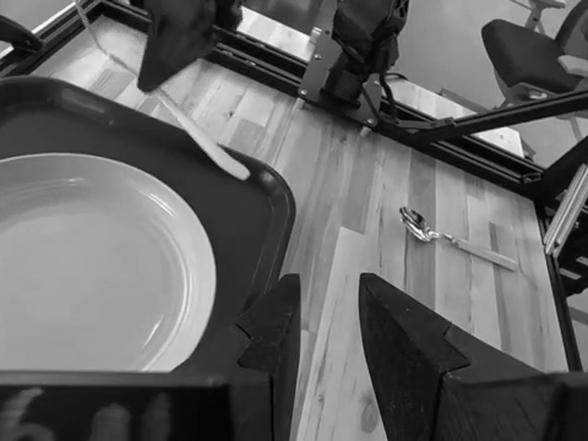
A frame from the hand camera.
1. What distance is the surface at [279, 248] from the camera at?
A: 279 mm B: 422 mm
B
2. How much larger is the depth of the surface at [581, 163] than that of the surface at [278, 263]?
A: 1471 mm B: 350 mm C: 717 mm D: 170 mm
D
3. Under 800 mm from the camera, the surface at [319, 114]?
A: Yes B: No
A
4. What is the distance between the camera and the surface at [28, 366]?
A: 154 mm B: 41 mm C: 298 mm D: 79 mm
C
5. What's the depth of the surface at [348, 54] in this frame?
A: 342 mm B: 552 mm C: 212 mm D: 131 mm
B
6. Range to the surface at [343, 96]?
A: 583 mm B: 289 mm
A
